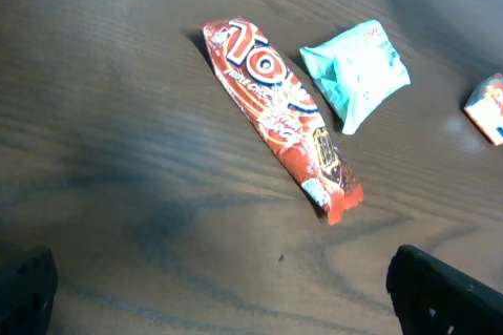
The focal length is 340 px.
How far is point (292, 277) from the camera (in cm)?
21.1
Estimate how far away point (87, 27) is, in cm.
22.6
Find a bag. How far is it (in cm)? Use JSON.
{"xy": [496, 109], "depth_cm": 34.8}
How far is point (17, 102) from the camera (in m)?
0.189
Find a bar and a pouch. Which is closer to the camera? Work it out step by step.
Bar: at (280, 114), depth ≈ 23.3 cm
Pouch: at (354, 70), depth ≈ 27.8 cm
Comparison: 23.3 < 27.8
Answer: bar
